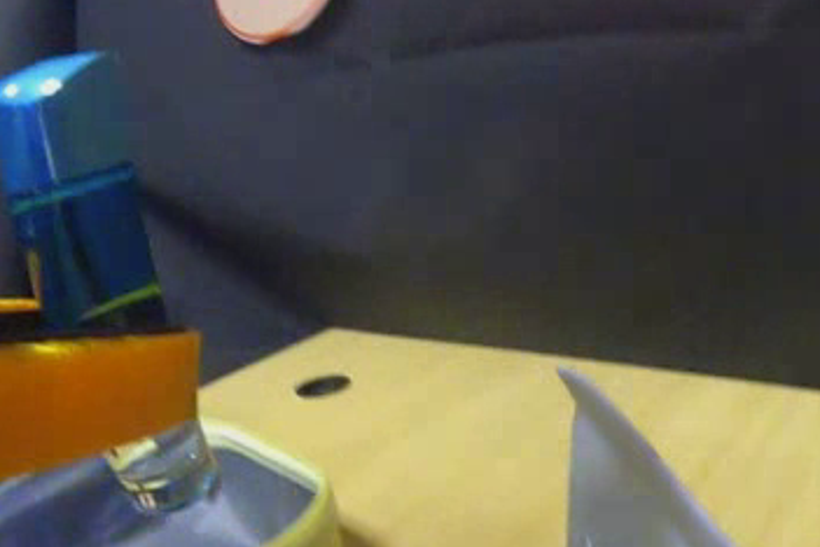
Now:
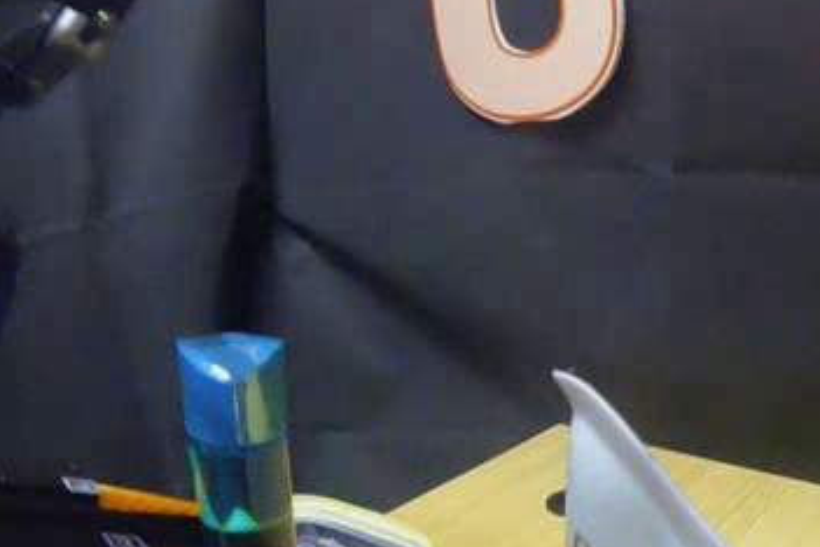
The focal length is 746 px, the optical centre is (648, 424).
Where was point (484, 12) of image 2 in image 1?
out of view
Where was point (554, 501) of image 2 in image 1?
[309, 391]
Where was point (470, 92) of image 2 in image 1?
[233, 18]
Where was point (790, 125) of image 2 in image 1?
[482, 1]
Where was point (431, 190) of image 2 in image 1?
[204, 114]
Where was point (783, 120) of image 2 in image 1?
out of view
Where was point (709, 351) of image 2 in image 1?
[434, 230]
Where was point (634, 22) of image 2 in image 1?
out of view
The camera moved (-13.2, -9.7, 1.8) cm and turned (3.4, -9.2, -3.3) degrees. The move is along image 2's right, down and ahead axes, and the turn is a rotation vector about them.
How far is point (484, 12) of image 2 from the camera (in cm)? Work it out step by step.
Same point in image 1: out of view, so can't triangulate
Estimated depth ≈ 58.3 cm
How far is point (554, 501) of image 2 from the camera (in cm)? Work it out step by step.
Same point in image 1: (309, 391)
Lens distortion: too large to triangulate
Estimated depth ≈ 72.2 cm
